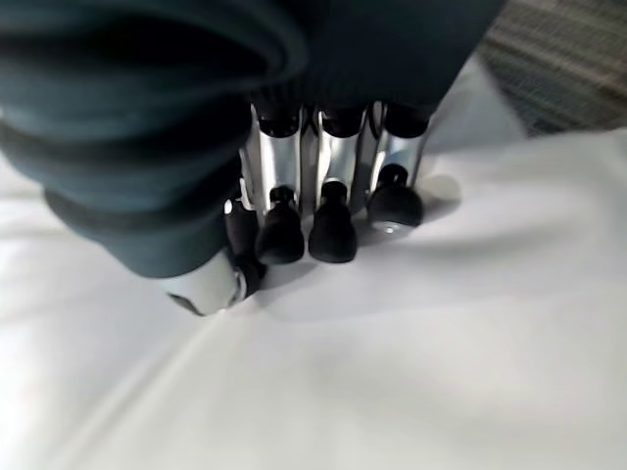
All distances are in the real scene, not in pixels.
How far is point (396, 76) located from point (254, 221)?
78 millimetres

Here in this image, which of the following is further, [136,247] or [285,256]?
[285,256]

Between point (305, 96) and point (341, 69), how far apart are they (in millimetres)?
14

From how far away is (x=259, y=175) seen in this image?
12.3 cm

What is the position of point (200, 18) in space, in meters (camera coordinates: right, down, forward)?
(-0.015, -0.035, 0.046)

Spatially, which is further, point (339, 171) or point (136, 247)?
point (339, 171)

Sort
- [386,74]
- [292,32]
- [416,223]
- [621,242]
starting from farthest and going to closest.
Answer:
1. [621,242]
2. [416,223]
3. [386,74]
4. [292,32]

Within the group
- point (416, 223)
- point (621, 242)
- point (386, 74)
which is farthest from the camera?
point (621, 242)

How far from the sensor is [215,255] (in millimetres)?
91

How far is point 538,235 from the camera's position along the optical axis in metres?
0.15

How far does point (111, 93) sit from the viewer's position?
0.05m

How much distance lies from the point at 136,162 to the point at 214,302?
5.9 cm

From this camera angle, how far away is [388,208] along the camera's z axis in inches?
4.35

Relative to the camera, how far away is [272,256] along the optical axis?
0.11 metres

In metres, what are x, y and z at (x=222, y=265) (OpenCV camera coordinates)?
(-0.024, 0.005, 0.098)

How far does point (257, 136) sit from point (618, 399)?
0.18 m

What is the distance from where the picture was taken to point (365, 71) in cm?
7.7

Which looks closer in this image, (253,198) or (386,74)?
(386,74)

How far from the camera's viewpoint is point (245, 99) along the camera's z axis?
0.07 meters

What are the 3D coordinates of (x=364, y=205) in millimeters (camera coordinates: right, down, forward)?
(28, -20, 133)

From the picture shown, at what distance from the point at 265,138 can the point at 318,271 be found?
66 mm

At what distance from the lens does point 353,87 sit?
82 millimetres

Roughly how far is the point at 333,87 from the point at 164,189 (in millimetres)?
51
